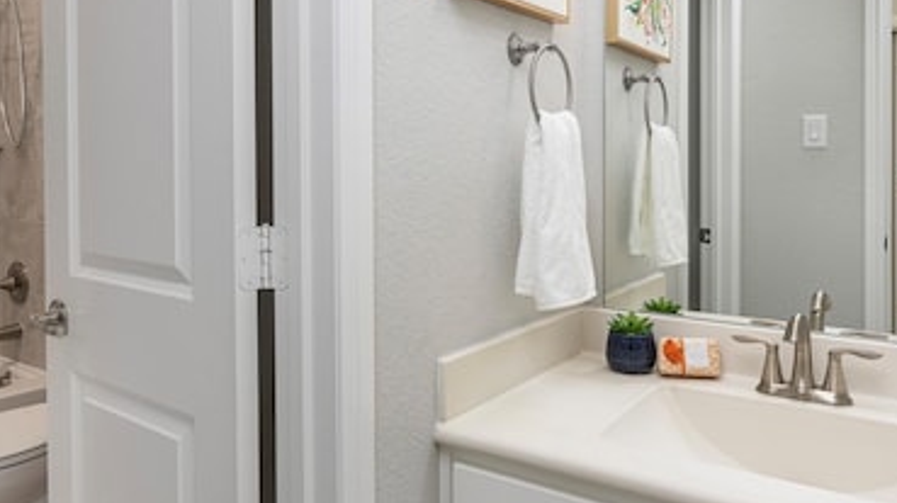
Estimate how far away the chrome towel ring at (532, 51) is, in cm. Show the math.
Endpoints: (510, 32), (571, 109)
True size ≈ 18.6 cm
Size in pixels = √((571 − 510)² + (109 − 32)²) = 98 px
Focal length ≈ 730 px
Depth = focal length × true size ÷ size in pixels = 730 × 18.6 ÷ 98 = 138.6 cm
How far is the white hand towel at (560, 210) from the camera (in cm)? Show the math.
Endpoints: (556, 110), (555, 310)
True size ≈ 35.8 cm
Size in pixels = √((556 − 555)² + (310 − 110)²) = 200 px
Depth = focal length × true size ÷ size in pixels = 730 × 35.8 ÷ 200 = 130.7 cm
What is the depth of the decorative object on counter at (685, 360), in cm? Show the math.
Endpoints: (657, 358), (721, 358)
True size ≈ 12.4 cm
Size in pixels = 721 − 657 = 64 px
Depth = focal length × true size ÷ size in pixels = 730 × 12.4 ÷ 64 = 141.4 cm
